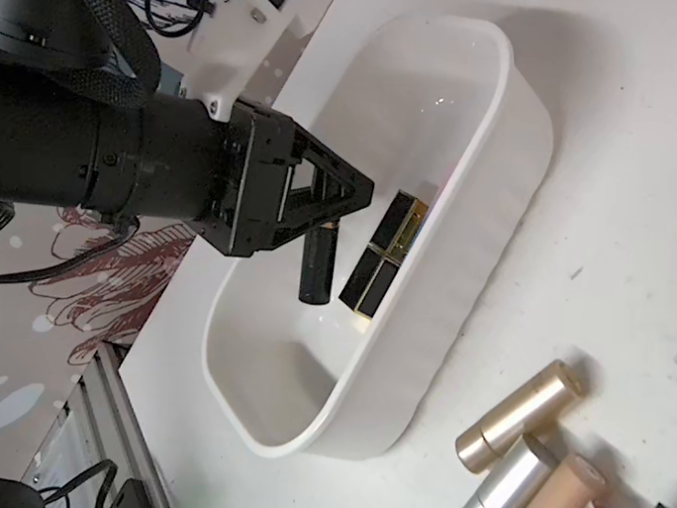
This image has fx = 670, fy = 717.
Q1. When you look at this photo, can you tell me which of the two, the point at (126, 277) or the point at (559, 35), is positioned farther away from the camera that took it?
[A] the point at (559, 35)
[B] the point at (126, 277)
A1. B

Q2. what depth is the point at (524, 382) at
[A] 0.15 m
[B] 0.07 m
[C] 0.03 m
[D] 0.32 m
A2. D

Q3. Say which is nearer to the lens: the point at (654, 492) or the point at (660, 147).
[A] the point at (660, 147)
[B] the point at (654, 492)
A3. B

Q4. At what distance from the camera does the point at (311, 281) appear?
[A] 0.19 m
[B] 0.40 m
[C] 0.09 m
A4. B

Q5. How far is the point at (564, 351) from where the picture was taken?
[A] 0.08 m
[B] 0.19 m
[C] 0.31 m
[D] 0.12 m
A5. C

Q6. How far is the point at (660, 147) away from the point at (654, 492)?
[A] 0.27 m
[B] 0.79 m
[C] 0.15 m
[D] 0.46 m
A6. C

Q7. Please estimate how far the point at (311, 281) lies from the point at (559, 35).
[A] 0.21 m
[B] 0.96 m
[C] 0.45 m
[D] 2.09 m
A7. A

